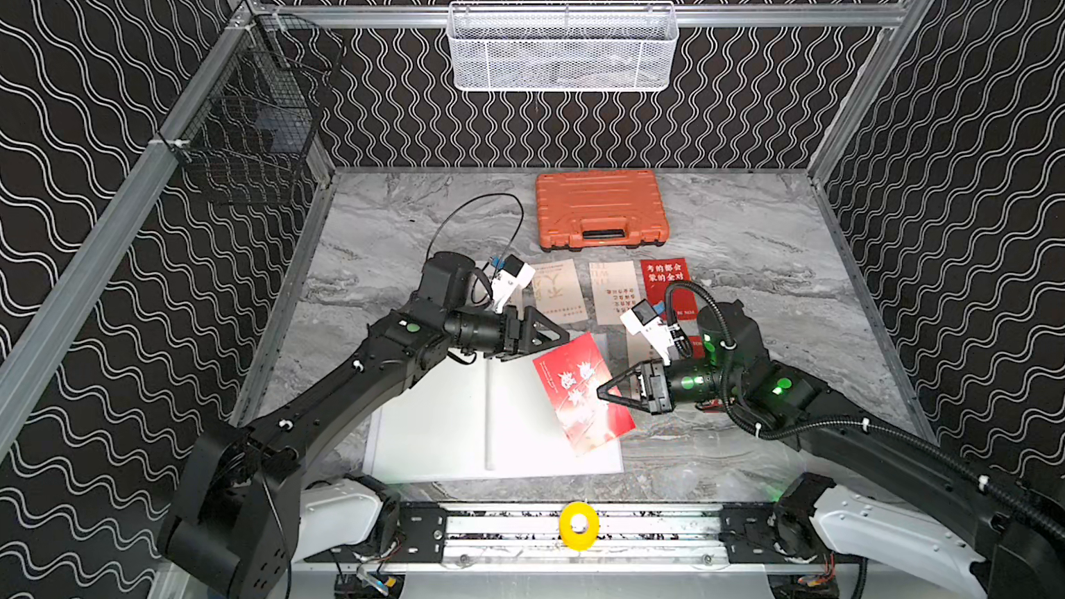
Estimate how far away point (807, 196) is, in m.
1.19
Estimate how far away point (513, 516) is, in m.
0.79
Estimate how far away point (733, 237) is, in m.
1.12
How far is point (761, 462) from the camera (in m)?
0.83
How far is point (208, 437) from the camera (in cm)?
43.2
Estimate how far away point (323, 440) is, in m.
0.48
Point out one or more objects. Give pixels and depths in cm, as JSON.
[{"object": "orange plastic tool case", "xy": [587, 211], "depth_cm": 110.4}, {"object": "black wire mesh basket", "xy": [248, 135], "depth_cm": 95.8}, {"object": "yellow tape roll", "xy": [574, 541], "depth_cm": 75.0}]
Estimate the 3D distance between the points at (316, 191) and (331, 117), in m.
0.20
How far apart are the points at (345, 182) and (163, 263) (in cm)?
49.8
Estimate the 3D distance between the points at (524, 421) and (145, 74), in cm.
75.3
